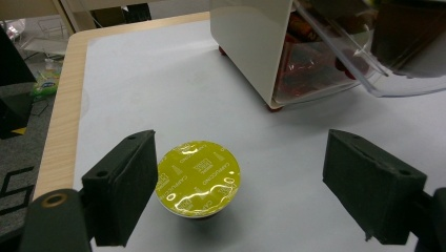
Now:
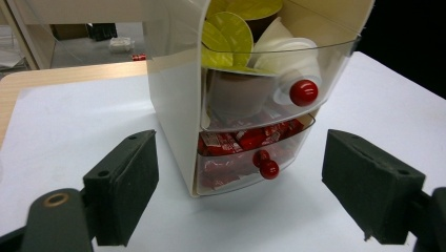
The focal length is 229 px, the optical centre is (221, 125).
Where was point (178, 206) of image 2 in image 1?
[254, 121]
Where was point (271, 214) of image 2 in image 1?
[353, 128]
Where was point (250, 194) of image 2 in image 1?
[327, 112]
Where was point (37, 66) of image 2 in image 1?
hidden
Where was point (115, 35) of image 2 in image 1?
[149, 18]
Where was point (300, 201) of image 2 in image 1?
[382, 117]
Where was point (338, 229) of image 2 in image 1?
[432, 142]
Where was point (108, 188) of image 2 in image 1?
on the gripper
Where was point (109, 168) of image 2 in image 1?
on the gripper
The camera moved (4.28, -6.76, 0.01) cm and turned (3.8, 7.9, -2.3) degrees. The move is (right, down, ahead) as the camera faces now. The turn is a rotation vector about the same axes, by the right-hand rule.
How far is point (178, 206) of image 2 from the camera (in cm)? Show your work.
Match in image 1: (254, 121)
Lens distortion: small
Without the rotation = (254, 121) rotated by (-3.8, -7.9, 2.3) degrees = (222, 137)
Parallax in y = 137 − 206 = -69 px
Pixels from centre = 137 − 125 = 12 px
Depth = (focal length × move down − pixels from centre × move ahead) / parallax = (229 × (-6.76) − 12 × 0.01) / (-69) = (-1548.04 − 0.12) / (-69) = -1548.16 / (-69) = 22.4 cm
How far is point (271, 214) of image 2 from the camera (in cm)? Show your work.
Match in image 1: (353, 128)
Lens distortion: small
Without the rotation = (353, 128) rotated by (-3.8, -7.9, 2.3) degrees = (314, 147)
Parallax in y = 147 − 214 = -67 px
Pixels from centre = 147 − 125 = 22 px
Depth = (focal length × move down − pixels from centre × move ahead) / parallax = (229 × (-6.76) − 22 × 0.01) / (-67) = (-1548.04 − 0.22) / (-67) = -1548.26 / (-67) = 23.1 cm
